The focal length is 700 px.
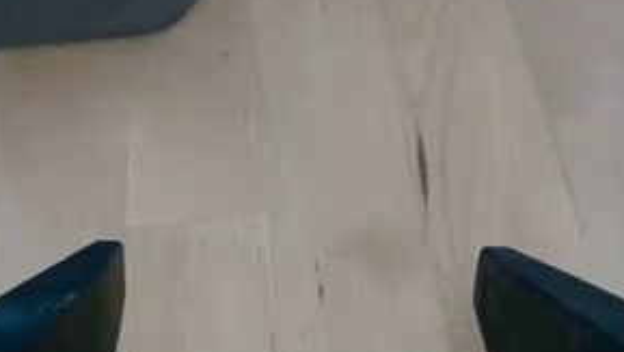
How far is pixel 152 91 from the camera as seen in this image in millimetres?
245

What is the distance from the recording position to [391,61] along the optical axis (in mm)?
249

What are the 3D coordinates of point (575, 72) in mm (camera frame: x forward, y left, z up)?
(245, -87, 35)

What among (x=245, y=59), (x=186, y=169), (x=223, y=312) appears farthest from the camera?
(x=245, y=59)

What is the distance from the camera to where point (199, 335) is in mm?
203

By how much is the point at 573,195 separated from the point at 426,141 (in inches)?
1.84

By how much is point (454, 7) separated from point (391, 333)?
12.3 centimetres

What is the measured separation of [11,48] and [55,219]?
0.078 m

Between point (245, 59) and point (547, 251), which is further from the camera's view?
point (245, 59)

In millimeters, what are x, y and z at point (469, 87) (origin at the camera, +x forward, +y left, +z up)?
(242, -52, 30)

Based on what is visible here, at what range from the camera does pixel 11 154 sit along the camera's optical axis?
234 millimetres

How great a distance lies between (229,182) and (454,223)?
0.071 m

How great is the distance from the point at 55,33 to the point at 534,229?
6.95 inches

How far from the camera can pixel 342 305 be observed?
20.7cm

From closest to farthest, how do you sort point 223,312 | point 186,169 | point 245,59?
point 223,312
point 186,169
point 245,59

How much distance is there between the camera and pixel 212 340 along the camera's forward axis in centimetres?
20.2

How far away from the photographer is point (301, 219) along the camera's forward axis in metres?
0.220

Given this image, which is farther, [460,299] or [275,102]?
[275,102]

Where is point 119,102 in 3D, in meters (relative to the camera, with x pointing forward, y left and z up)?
(0.243, 0.069, 0.026)

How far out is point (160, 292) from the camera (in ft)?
0.687

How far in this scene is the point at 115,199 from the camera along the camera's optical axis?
0.225 meters

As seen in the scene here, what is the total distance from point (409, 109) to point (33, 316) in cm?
18.0

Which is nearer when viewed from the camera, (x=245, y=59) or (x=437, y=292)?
(x=437, y=292)
